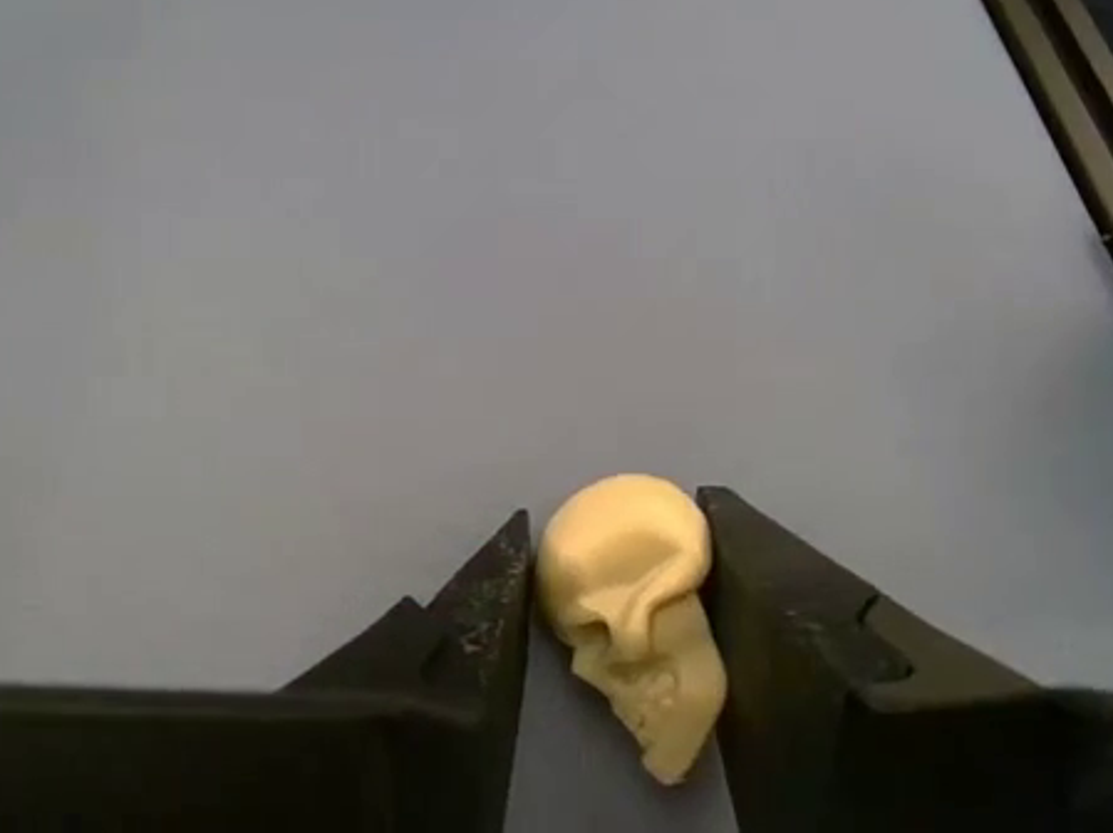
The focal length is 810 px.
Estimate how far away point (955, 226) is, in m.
0.150
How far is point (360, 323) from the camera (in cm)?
13.3
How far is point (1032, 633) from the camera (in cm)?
11.4
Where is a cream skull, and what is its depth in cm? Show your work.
Position in the image: (628, 551)
Edges: (614, 478), (647, 768)
Apparent size = sqrt((647 - 614)^2 + (768 - 478)^2) = 292 px
Real size: about 3.4 cm
Depth = focal length * real size / apparent size = 810 * 3.4 / 292 = 9.4 cm
